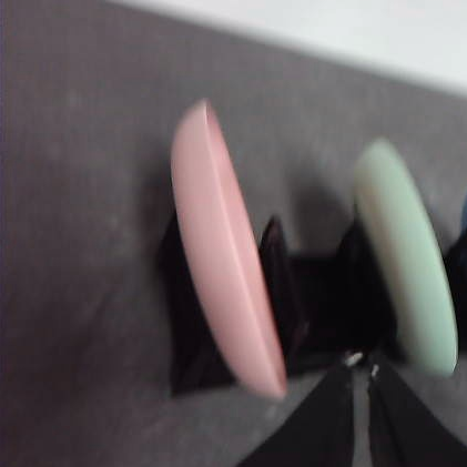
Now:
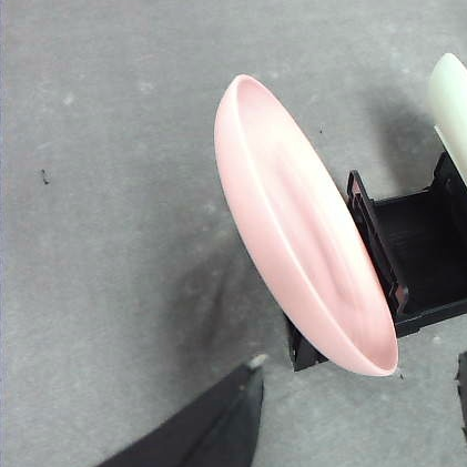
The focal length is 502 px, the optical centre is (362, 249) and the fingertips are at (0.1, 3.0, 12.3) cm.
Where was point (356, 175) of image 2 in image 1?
[277, 221]
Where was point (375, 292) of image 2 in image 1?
[271, 329]
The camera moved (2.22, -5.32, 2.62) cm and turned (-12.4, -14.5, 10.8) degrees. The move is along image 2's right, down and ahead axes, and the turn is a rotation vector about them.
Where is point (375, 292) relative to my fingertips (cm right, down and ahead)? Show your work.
Same point in image 1: (271, 329)
Lens distortion: small
Without the rotation = (271, 329) rotated by (12.4, 14.5, -10.8) degrees = (405, 223)
Shift in y = 223 - 292 = -69 px
Pixels from centre = 223 - 249 = -26 px
Depth = (focal length * move down - pixels from centre * move ahead) / shift = (502 * (-5.32) - (-26) * 2.62) / (-69) = (-2670.64 - (-68.12)) / (-69) = -2602.52 / (-69) = 37.7 cm
Right of the camera = (x - centre x) * depth / focal length = (375 - 362) * 37.7 / 502 = 1.0 cm
Down from the camera = (y - centre y) * depth / focal length = (292 - 249) * 37.7 / 502 = 3.2 cm
From the fingertips = (right, down, depth) - fingertips = (1.0, 3.2, 37.7) - (0.1, 3.0, 12.3) = (0.9, 0.2, 25.4) cm
Would closing now pinch that exact spot? no
